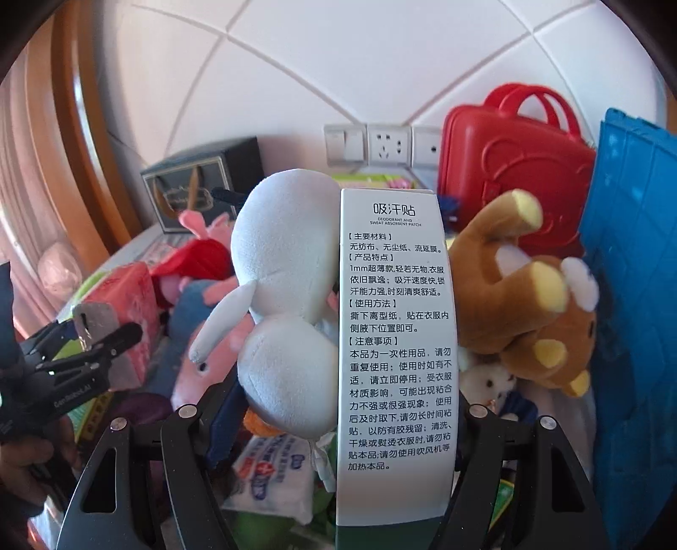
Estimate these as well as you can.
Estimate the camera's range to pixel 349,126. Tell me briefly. I'd say 42 centimeters.
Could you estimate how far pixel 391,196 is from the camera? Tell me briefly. About 9 centimeters.
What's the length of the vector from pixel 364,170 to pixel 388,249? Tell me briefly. Around 45 centimeters, point to point.
